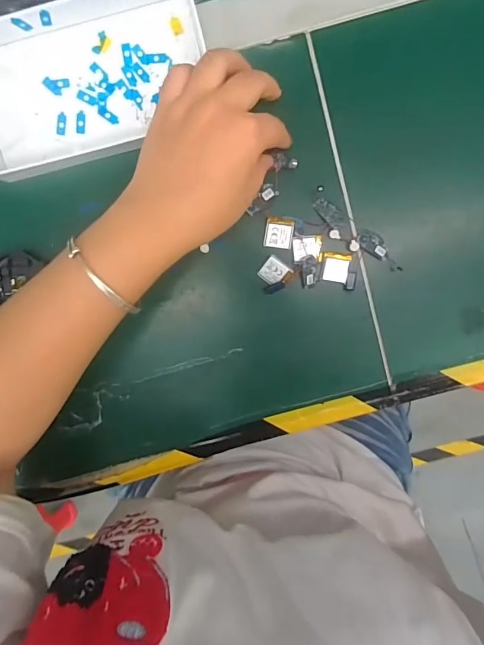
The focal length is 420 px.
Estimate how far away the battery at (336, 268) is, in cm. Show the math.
Endpoints: (339, 253), (333, 282)
True size ≈ 2.3 cm
Size in the image = sqrt((339 - 333)^2 + (282 - 253)^2) = 30 px
Depth = focal length * true size / size in the image = 420 * 2.3 / 30 = 32.2 cm
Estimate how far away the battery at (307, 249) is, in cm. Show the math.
Endpoints: (292, 248), (321, 248)
True size ≈ 2.3 cm
Size in the image = 321 - 292 = 29 px
Depth = focal length * true size / size in the image = 420 * 2.3 / 29 = 33.3 cm
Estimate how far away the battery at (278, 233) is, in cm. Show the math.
Endpoints: (281, 218), (276, 249)
True size ≈ 2.4 cm
Size in the image = sqrt((281 - 276)^2 + (249 - 218)^2) = 31 px
Depth = focal length * true size / size in the image = 420 * 2.4 / 31 = 32.5 cm
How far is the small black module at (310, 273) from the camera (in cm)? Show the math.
Endpoints: (309, 255), (309, 288)
True size ≈ 2.6 cm
Size in the image = 288 - 255 = 33 px
Depth = focal length * true size / size in the image = 420 * 2.6 / 33 = 33.1 cm
